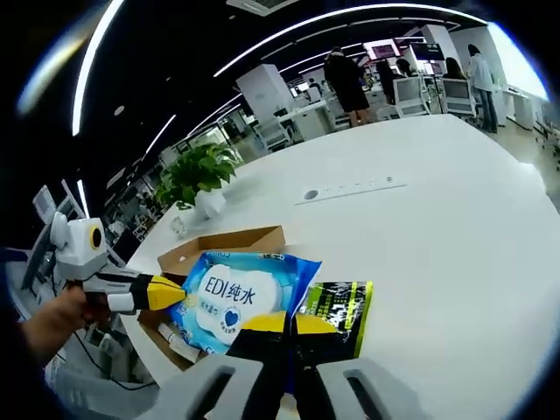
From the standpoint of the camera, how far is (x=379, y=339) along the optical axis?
17.7 cm

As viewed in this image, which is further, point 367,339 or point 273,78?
point 273,78

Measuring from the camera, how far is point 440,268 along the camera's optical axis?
196 millimetres

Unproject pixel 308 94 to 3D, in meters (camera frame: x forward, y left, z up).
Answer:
(4.356, -0.587, 3.768)

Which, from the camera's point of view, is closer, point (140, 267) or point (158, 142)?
point (140, 267)

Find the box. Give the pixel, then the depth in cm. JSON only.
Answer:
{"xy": [222, 241], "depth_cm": 45.9}

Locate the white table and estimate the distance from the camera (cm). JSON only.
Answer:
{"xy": [437, 254], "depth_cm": 21.2}

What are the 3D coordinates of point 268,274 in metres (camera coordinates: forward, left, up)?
(0.152, 0.017, -0.042)

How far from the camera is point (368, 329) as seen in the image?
0.195m

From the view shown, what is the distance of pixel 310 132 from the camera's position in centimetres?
284.8

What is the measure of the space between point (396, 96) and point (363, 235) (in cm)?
226.3

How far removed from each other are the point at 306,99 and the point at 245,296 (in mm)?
5688

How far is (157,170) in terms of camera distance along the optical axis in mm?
5105

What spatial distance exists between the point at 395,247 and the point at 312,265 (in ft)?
0.676

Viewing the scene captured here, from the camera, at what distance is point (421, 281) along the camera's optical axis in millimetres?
202

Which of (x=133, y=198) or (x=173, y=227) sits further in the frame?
(x=133, y=198)

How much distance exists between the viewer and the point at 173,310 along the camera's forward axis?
0.173 metres

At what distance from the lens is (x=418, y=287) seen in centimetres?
19.8

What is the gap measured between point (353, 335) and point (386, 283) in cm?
8.9
